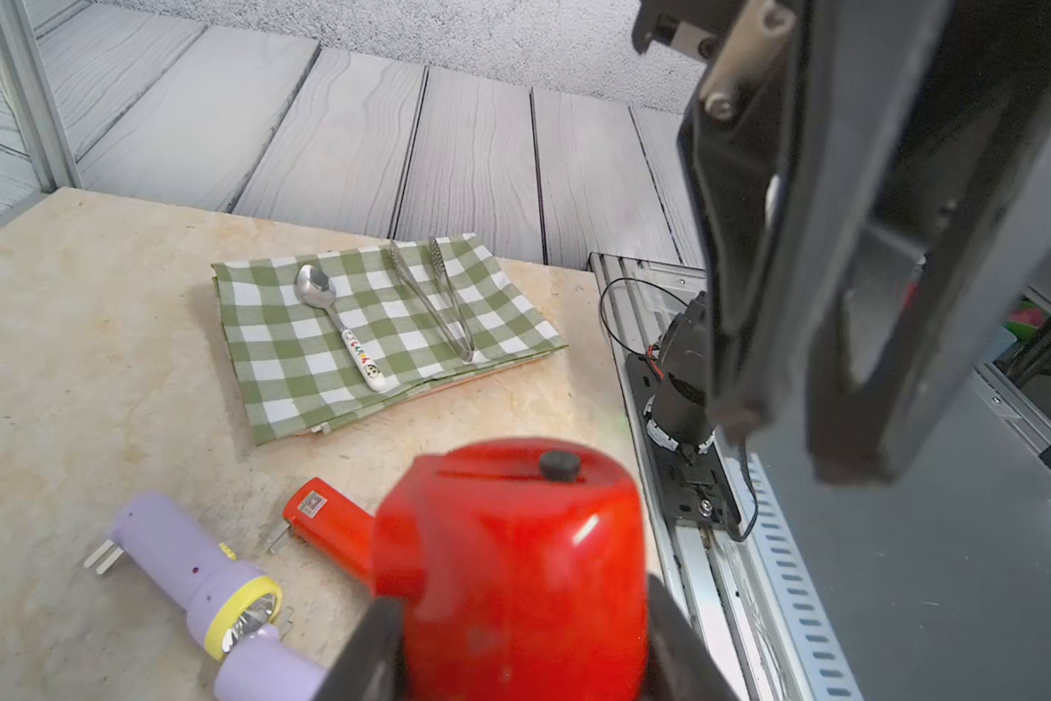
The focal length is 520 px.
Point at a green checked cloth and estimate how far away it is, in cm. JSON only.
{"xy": [295, 364], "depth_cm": 47.2}
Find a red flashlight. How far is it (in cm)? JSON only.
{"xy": [512, 547], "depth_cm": 6.4}
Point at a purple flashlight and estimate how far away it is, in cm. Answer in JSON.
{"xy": [185, 563], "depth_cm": 31.4}
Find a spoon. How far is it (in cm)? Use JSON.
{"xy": [337, 322], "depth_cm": 51.8}
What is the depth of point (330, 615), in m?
0.34
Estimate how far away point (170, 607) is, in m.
0.33
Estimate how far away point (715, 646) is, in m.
0.37
